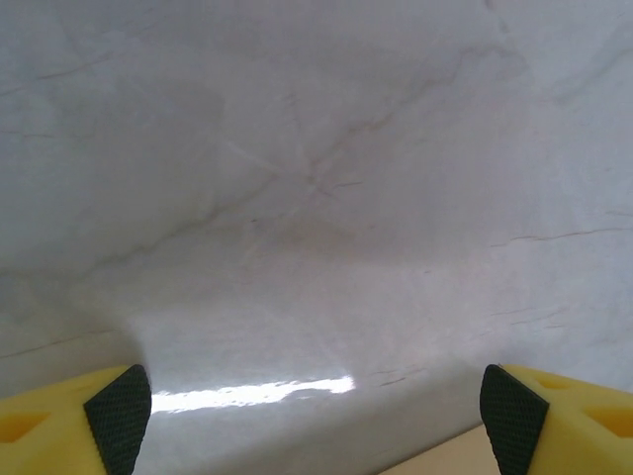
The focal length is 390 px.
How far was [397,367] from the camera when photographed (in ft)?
0.41

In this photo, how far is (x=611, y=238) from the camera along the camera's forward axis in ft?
0.48

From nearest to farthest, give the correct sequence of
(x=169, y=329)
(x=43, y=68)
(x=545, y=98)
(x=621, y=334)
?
1. (x=43, y=68)
2. (x=169, y=329)
3. (x=545, y=98)
4. (x=621, y=334)

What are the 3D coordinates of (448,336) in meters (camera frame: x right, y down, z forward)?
(0.046, 0.032, 0.128)

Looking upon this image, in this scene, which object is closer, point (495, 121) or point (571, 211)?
point (495, 121)

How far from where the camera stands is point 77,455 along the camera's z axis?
0.07 m

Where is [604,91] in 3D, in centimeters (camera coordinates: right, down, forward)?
(9.6, -4.8, 12.6)

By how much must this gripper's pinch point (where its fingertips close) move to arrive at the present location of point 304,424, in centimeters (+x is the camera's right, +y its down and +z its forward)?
(-0.3, 2.0, 2.3)

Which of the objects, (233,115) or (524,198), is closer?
(233,115)

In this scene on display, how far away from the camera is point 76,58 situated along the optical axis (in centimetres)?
7.4

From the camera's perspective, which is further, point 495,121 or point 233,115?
point 495,121

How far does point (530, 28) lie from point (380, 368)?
10.9 centimetres

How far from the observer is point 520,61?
0.365 ft

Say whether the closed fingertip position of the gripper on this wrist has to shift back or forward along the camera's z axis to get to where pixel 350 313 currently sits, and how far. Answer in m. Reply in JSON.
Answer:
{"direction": "forward", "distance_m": 0.019}

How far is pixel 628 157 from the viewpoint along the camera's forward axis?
138 millimetres

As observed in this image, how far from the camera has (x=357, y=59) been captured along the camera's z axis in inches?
3.70

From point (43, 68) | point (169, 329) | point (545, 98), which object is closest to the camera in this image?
point (43, 68)

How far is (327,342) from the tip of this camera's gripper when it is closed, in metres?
0.02

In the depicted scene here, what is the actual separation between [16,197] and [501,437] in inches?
4.44

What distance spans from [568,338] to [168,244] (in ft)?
0.50

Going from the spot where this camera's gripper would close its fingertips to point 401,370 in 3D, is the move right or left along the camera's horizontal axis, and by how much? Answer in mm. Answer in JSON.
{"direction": "right", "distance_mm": 28}

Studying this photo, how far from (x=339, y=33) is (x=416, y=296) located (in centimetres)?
7.6

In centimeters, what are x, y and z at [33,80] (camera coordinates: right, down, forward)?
(-5.2, -3.0, 7.3)

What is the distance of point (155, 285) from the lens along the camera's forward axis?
9.0 cm

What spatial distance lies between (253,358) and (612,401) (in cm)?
7.8

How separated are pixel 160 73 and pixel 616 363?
0.21m

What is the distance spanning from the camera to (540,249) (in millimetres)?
134
